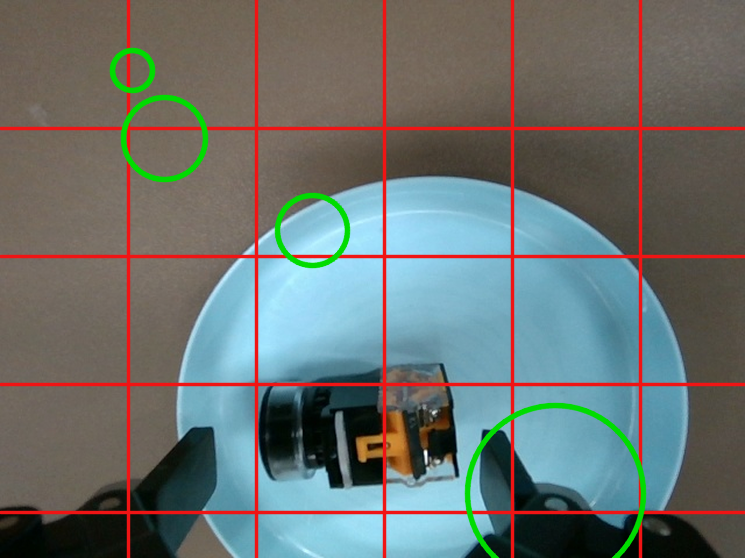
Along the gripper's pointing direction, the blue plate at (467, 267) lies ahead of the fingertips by 0.7 centimetres.
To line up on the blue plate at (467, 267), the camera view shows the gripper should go up.
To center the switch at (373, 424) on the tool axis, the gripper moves 0.9 centimetres right and 1.7 centimetres up.
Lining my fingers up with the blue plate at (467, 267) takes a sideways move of 4.4 centimetres right.
